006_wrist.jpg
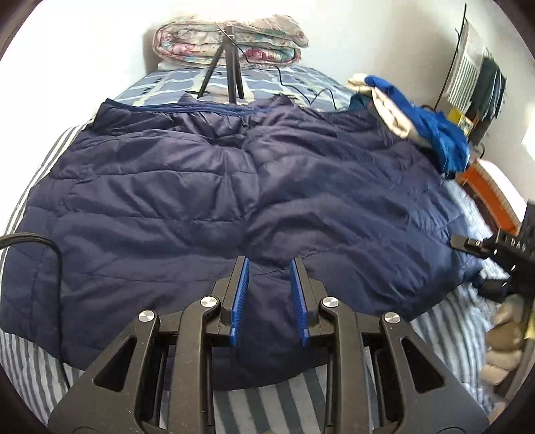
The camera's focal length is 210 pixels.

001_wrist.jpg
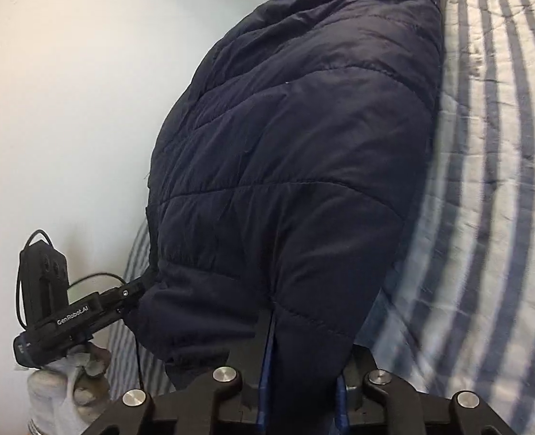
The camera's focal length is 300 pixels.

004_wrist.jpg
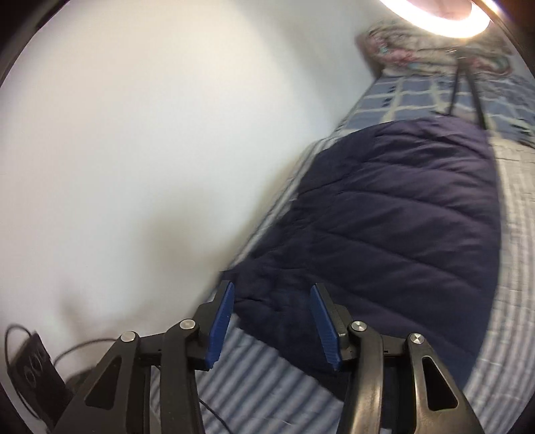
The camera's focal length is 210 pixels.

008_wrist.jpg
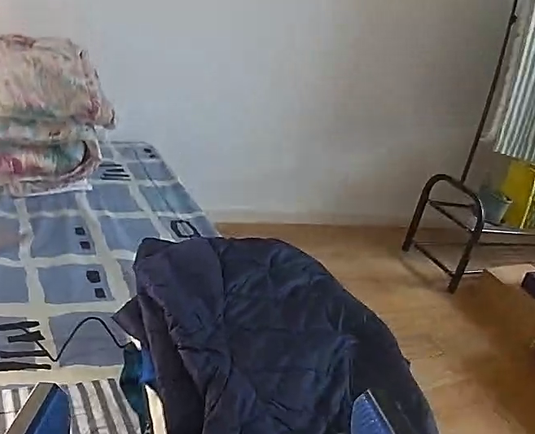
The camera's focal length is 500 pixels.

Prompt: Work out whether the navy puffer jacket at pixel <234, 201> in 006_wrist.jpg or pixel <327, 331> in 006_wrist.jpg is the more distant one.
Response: Comparing pixel <327, 331> in 006_wrist.jpg and the navy puffer jacket at pixel <234, 201> in 006_wrist.jpg, the more distant object is the navy puffer jacket at pixel <234, 201> in 006_wrist.jpg.

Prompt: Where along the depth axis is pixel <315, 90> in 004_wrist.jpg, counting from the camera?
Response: Pixel <315, 90> in 004_wrist.jpg appears at a camera distance of 49.3 centimeters.

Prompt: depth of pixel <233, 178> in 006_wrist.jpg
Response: Pixel <233, 178> in 006_wrist.jpg is at a depth of 19.8 centimeters.

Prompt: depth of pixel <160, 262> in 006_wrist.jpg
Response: Measured from the camera, pixel <160, 262> in 006_wrist.jpg is 14.0 centimeters away.

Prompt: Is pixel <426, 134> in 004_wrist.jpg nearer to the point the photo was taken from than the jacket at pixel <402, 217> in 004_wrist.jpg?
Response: No

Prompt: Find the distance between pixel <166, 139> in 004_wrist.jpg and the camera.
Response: Looking through the camera, pixel <166, 139> in 004_wrist.jpg is about 29.2 centimeters away.

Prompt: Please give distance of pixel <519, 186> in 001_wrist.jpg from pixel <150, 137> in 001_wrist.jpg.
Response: The real-world distance between pixel <519, 186> in 001_wrist.jpg and pixel <150, 137> in 001_wrist.jpg is approximately 52.0 centimeters.

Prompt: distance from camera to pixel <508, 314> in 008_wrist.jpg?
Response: The depth of pixel <508, 314> in 008_wrist.jpg is 175.9 centimeters.

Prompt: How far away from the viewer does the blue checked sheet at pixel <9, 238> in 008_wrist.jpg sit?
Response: The blue checked sheet at pixel <9, 238> in 008_wrist.jpg is at a depth of 87.5 centimeters.

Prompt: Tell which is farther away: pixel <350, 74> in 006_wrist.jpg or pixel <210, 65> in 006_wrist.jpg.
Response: Between pixel <350, 74> in 006_wrist.jpg and pixel <210, 65> in 006_wrist.jpg, the greater distance from the camera belongs to pixel <350, 74> in 006_wrist.jpg.

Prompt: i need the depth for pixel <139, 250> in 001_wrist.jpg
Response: The estimated depth of pixel <139, 250> in 001_wrist.jpg from the camera is 45.2 centimeters.

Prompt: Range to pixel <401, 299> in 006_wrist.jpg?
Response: In camera coordinates, pixel <401, 299> in 006_wrist.jpg has a depth of 13.4 centimeters.

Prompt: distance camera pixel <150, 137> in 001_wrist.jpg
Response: Pixel <150, 137> in 001_wrist.jpg sits 48.4 centimeters from the camera.

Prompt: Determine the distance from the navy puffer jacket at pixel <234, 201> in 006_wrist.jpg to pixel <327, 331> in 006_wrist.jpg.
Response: The estimated distance from pixel <327, 331> in 006_wrist.jpg to the navy puffer jacket at pixel <234, 201> in 006_wrist.jpg is 14.4 centimeters.

